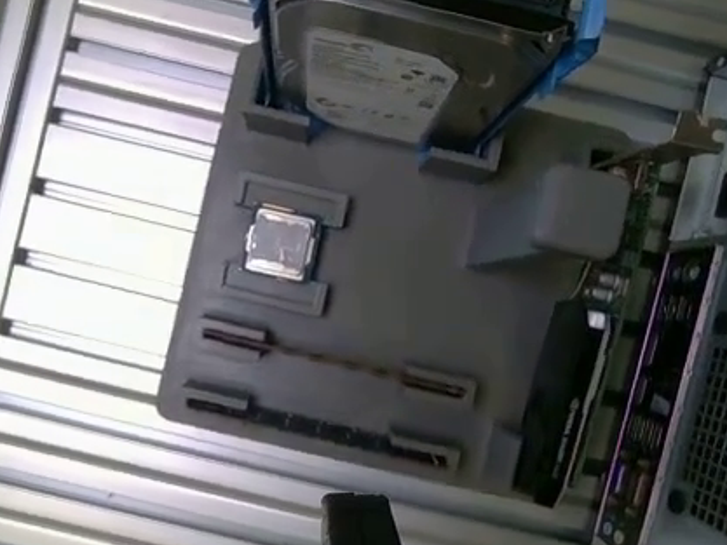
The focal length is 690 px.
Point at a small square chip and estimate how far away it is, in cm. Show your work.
Position in the image: (281, 244)
Edge pixels: (246, 234), (314, 252)
Size in pixels = √((314 - 246)² + (252 - 234)²) = 70 px
Actual size ≈ 3.6 cm
Depth = focal length × actual size / size in pixels = 690 × 3.6 / 70 = 35.5 cm
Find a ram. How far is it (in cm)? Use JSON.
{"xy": [325, 429], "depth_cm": 36.3}
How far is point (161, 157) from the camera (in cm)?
37.1
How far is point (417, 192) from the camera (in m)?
0.36
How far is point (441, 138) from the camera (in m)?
0.33
